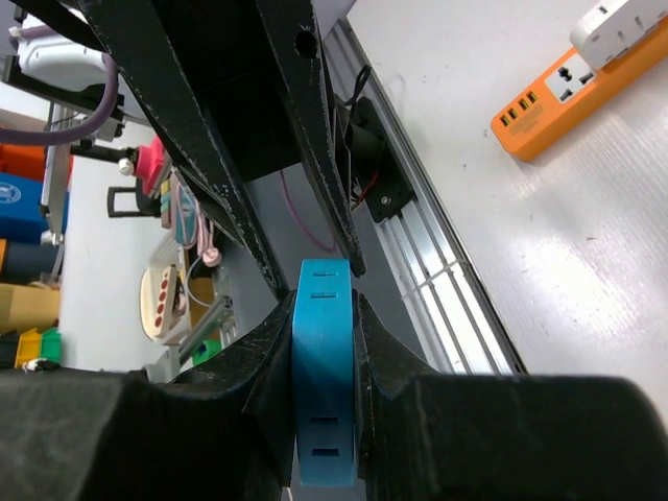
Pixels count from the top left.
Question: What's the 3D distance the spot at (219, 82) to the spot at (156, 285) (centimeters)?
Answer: 142.2 centimeters

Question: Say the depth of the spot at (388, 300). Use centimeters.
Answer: 53.0 centimeters

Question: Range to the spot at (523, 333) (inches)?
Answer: 15.4 inches

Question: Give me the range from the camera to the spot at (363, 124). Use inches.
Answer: 23.5 inches

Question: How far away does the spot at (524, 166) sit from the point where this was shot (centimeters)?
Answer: 41.4 centimeters

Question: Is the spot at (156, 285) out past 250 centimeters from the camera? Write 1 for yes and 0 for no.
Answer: 0

